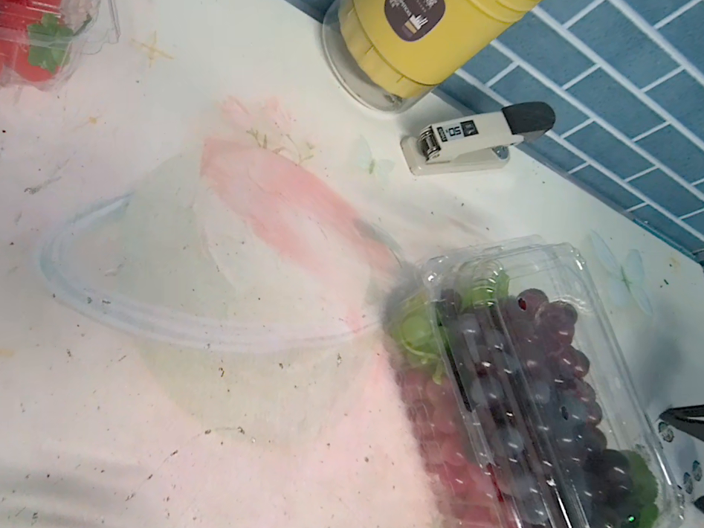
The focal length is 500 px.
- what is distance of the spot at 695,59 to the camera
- 554 mm
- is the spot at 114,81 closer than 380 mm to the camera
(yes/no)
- Yes
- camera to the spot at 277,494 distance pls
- 279 mm
